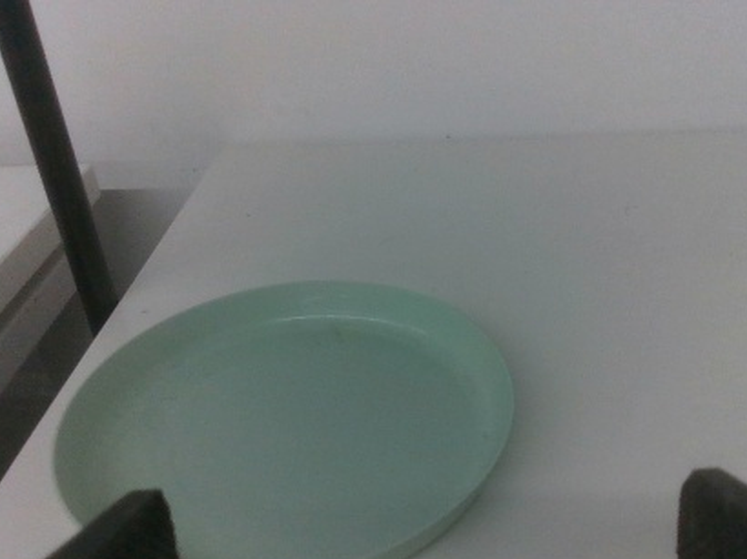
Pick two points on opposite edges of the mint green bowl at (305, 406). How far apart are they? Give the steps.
Real span ≈ 18.3 cm
Opposite edges: (59, 485), (511, 395)
Span in the image = √((511 − 59)² + (485 − 395)²) = 461 px
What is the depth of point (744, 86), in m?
0.579
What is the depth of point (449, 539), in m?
0.297
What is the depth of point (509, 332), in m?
0.412
